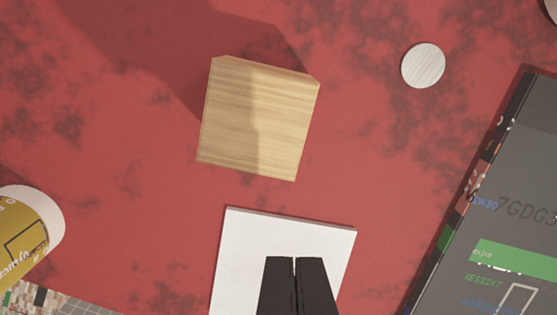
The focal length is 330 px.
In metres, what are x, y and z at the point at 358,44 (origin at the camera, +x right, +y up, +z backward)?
(0.043, 0.060, -0.175)

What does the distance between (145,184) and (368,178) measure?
0.135 metres

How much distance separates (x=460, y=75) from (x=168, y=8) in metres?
0.159

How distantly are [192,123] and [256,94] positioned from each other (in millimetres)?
64

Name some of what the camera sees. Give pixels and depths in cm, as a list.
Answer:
- tile (271, 239): 20.8 cm
- cube (255, 117): 14.1 cm
- coin (422, 65): 17.7 cm
- book (502, 220): 19.8 cm

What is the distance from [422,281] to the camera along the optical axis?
0.218m

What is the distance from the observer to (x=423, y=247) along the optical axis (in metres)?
0.216

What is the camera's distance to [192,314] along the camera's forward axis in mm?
232

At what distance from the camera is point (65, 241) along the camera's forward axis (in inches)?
8.36

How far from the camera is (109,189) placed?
0.201 m

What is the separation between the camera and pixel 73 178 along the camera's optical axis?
0.198 m

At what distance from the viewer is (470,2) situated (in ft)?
0.555

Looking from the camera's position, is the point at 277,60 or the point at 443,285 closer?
the point at 277,60

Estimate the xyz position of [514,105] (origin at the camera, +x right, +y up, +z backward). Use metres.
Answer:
(0.129, 0.028, -0.181)

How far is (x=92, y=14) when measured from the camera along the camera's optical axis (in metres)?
0.169

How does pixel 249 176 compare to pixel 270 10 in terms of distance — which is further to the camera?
pixel 249 176

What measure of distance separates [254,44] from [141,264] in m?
0.158

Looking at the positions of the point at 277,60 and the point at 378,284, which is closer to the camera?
the point at 277,60
